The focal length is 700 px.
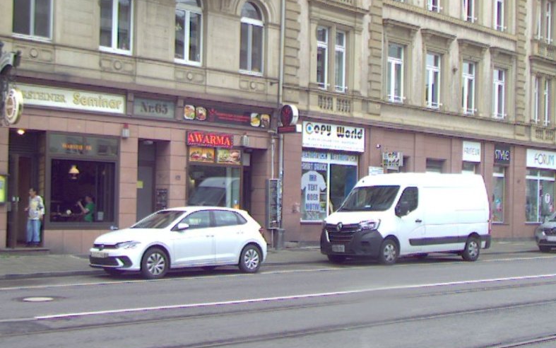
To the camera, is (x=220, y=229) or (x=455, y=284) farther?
(x=220, y=229)

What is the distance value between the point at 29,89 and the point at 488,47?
20.5 meters

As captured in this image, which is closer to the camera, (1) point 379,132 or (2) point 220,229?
(2) point 220,229

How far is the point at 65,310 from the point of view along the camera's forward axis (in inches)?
331

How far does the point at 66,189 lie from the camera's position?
21.3 m

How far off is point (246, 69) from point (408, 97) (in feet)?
26.6

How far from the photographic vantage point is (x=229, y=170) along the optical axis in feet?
71.3

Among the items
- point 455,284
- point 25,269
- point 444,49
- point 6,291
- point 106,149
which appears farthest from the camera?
point 444,49

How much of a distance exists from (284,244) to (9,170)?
847 centimetres

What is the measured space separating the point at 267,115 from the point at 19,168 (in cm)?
791

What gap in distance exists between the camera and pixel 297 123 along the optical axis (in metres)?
22.9

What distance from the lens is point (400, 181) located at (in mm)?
19131

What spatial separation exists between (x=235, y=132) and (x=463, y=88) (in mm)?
13040

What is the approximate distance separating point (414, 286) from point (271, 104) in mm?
11082

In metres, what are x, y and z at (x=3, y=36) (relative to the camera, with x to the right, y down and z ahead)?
(-6.72, -3.23, 16.44)

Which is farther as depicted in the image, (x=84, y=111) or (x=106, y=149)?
(x=106, y=149)

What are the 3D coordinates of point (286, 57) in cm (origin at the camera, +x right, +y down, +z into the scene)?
(21, -360, 2271)

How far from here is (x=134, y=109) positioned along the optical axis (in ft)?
62.3

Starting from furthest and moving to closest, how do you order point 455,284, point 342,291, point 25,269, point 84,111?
point 84,111 > point 25,269 > point 455,284 > point 342,291

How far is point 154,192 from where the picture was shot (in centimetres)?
1997

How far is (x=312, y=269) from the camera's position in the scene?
1478 cm

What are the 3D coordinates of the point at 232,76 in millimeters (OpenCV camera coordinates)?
(-1433, -2872, 21362)

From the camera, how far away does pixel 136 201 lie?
68.3ft
